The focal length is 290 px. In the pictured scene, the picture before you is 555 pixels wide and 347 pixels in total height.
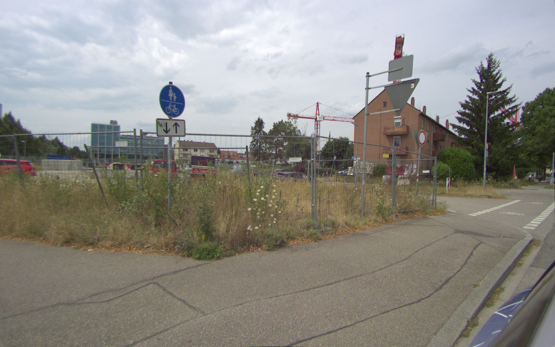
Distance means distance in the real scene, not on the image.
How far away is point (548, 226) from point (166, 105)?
10.9 meters

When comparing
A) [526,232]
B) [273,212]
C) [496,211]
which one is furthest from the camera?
[496,211]

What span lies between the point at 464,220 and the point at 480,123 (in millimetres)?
41291

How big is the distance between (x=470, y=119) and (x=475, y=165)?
805 centimetres

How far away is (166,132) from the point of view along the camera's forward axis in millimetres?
5381

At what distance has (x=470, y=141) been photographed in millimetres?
43648

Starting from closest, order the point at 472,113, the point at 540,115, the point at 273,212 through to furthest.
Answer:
the point at 273,212, the point at 472,113, the point at 540,115

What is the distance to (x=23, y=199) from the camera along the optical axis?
5549 mm

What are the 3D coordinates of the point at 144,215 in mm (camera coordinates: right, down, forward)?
(-2067, 694, 4589)

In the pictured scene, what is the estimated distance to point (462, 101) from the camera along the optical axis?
4472 cm

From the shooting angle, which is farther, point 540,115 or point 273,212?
point 540,115

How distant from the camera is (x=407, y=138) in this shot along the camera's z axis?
40.1 m

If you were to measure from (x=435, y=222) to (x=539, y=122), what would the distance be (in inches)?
2589

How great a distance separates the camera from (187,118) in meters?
5.63

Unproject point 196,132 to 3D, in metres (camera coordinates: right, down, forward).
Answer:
(-1.53, -0.72, 5.70)

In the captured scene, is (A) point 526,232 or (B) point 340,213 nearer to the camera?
(B) point 340,213

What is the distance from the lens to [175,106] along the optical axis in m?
5.64

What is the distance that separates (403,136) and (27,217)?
4228 centimetres

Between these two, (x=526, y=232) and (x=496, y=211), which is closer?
(x=526, y=232)

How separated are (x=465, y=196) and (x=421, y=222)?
14.6 meters

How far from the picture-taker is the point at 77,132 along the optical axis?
598 centimetres

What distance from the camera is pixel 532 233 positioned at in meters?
7.10

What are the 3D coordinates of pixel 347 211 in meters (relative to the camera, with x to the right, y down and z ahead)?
(1.87, 1.01, 7.31)
